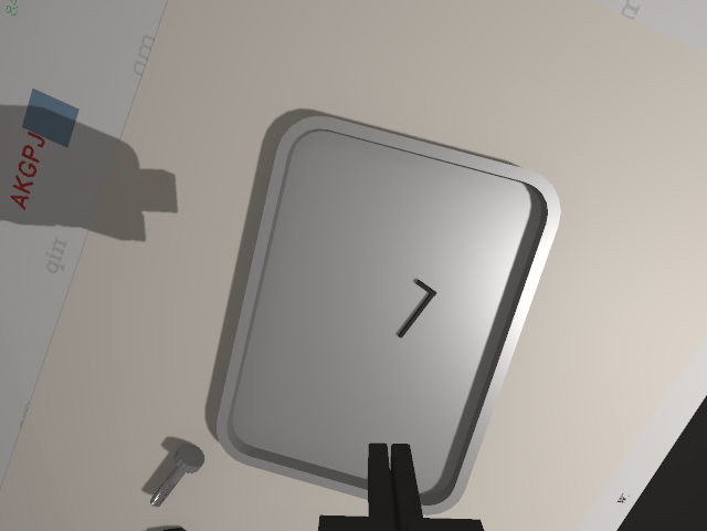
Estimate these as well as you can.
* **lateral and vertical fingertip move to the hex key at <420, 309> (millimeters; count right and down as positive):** +28, +0
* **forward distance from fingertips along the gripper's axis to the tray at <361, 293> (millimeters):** 149
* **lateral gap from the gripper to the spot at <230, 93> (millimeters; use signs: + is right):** -84
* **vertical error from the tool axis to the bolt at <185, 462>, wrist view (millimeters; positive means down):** +100
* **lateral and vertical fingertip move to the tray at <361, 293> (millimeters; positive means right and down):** -7, -8
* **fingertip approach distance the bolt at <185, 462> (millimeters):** 137
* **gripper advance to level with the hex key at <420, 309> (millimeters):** 144
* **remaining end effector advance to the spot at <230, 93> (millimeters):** 160
